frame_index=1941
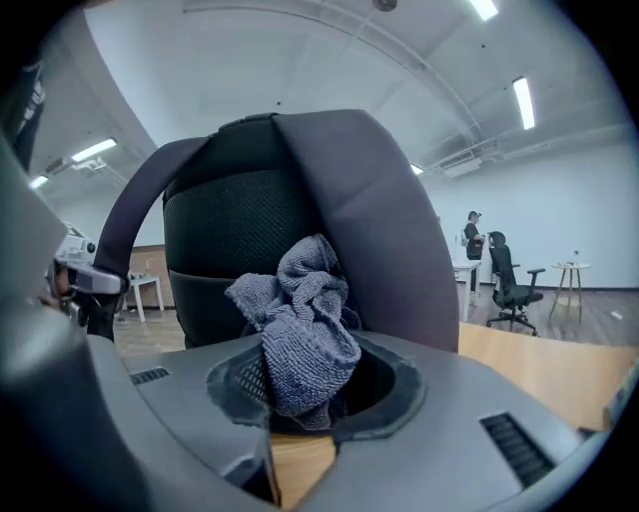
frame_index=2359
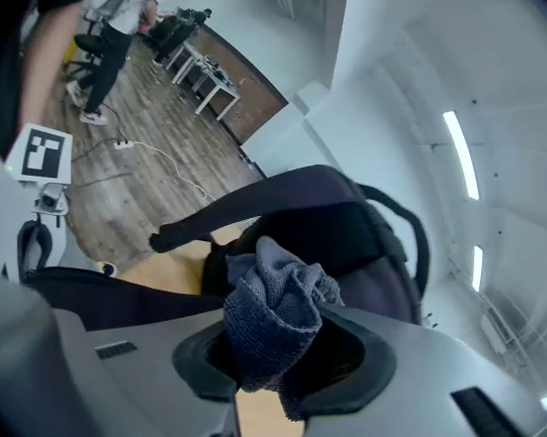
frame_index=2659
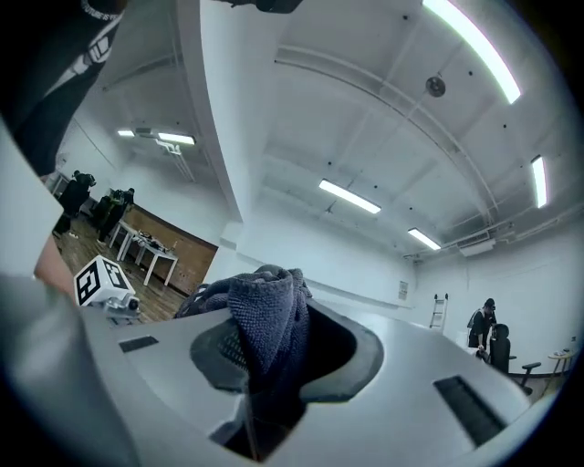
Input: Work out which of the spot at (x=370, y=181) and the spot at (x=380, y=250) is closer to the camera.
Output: The spot at (x=370, y=181) is in front.
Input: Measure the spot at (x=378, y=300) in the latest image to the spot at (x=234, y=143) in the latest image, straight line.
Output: I'd say 4.68m.
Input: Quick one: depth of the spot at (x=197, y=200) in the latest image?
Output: I'd say 3.25m.
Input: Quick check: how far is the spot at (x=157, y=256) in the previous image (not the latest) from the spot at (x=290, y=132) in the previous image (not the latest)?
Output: 3.16m or so.
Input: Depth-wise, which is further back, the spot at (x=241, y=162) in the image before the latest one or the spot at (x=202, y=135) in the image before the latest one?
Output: Probably the spot at (x=241, y=162) in the image before the latest one.
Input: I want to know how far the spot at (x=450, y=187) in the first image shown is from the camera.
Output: Estimated at 3.13m.
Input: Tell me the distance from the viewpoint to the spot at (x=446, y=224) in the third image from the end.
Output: It's roughly 3.38m from the lens.
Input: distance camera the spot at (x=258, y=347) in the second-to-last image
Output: Close to 0.06m.
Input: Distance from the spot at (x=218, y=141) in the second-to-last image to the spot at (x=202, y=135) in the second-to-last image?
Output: 0.38m or so.
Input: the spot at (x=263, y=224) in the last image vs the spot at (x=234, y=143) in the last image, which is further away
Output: The spot at (x=263, y=224) in the last image lies farther out.
